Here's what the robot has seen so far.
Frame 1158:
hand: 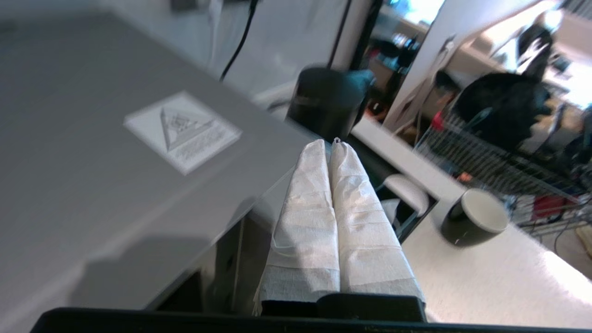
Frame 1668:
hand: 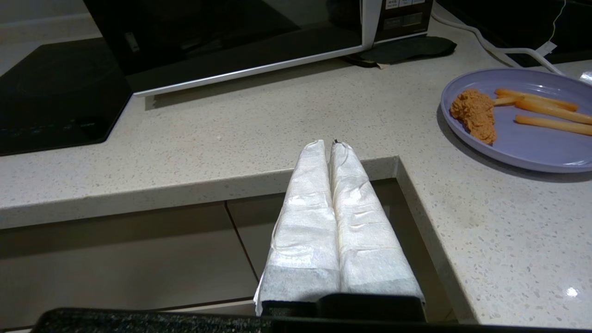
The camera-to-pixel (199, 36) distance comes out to 15.6 inches.
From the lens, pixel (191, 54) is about 15.9 inches away.
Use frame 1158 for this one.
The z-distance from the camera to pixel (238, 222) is 7.4 inches.
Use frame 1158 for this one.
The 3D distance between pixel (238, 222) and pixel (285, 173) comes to 1.9 inches.
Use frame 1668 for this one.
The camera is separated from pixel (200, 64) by 16.4 inches.
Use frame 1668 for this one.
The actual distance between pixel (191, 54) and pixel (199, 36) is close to 1.0 inches.
